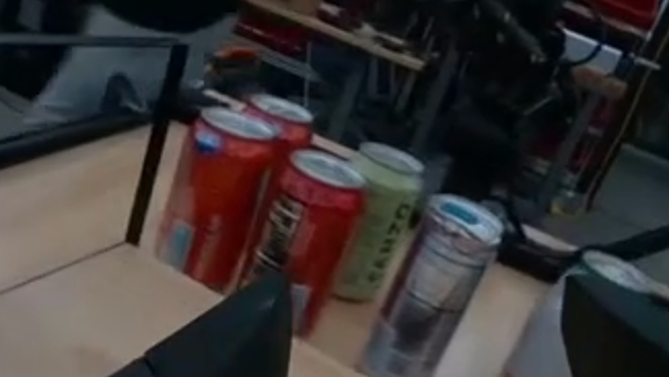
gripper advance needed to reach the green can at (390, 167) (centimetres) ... 40.1
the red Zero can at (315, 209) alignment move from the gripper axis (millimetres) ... left by 48 and down by 103
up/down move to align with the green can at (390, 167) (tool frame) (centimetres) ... down by 10.5
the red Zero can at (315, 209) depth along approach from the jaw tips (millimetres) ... 308
